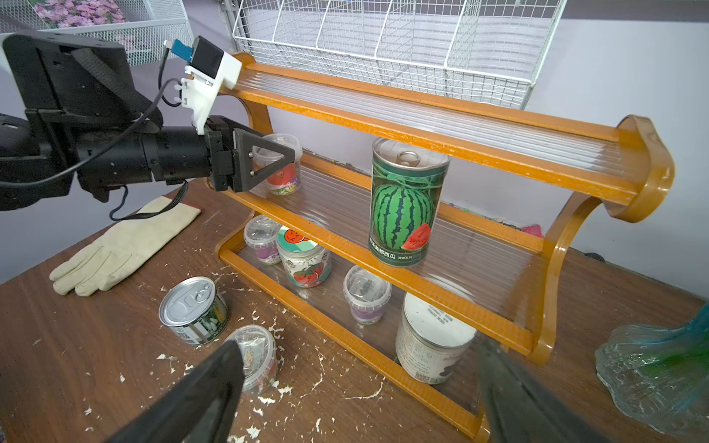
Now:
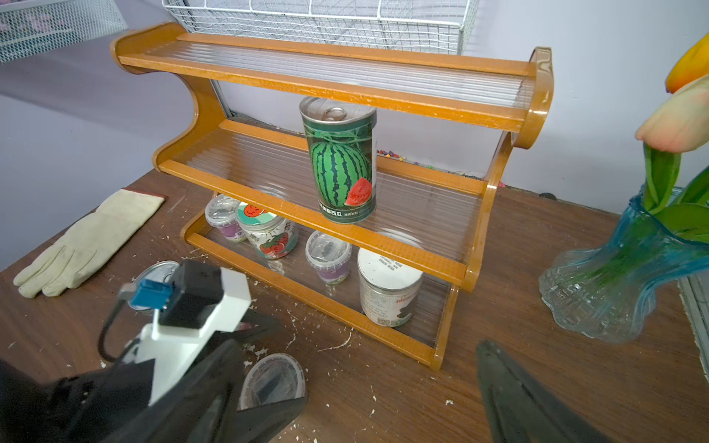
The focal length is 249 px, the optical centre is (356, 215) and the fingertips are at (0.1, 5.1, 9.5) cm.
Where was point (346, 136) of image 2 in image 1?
[420, 182]
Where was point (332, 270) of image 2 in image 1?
[370, 311]
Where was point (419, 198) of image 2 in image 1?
[474, 248]
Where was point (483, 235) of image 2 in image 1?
[553, 303]
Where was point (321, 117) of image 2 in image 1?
[395, 160]
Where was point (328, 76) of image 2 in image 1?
[400, 120]
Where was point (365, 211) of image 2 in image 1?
[418, 256]
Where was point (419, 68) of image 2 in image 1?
[495, 122]
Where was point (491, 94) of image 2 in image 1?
[583, 158]
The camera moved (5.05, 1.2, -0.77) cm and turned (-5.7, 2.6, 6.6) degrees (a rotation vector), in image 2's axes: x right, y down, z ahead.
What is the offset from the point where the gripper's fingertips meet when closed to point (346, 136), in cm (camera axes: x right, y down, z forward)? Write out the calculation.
Same point in image 1: (420, 182)
Lens distortion: small
With the camera's turn undone = (420, 182) rotated by (5.7, -2.6, -6.6) degrees = (404, 150)
Shift in x = 404 - 346 = 58 px
Pixels from centre = 404 - 356 = 48 px
Depth = (focal length · move right - pixels from centre · move ahead) / shift = (249 · 5.05 - 48 · (-0.77)) / 58 = (1257.45 - (-36.96)) / 58 = 1294.41 / 58 = 22.3 cm
Right of the camera ≈ -0.9 cm
Down from the camera ≈ -6.7 cm
From the fingertips = (right, down, depth) - fingertips = (-0.9, -6.7, 22.3) - (0.1, 5.1, 9.5) = (-1.0, -11.8, 12.8) cm
Between the fingers? no
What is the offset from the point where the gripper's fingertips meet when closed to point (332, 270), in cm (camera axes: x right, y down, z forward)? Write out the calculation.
Same point in image 1: (370, 311)
Lens distortion: small
With the camera's turn undone = (370, 311) rotated by (5.7, -2.6, -6.6) degrees = (368, 282)
Shift in x = 368 - 332 = 36 px
Pixels from centre = 368 - 356 = 12 px
Depth = (focal length · move right - pixels from centre · move ahead) / shift = (249 · 5.05 - 12 · (-0.77)) / 36 = (1257.45 - (-9.24)) / 36 = 1266.69 / 36 = 35.2 cm
Right of the camera ≈ -3.3 cm
Down from the camera ≈ 7.3 cm
From the fingertips = (right, down, depth) - fingertips = (-3.3, 7.3, 35.2) - (0.1, 5.1, 9.5) = (-3.4, 2.2, 25.7) cm
Between the fingers? no
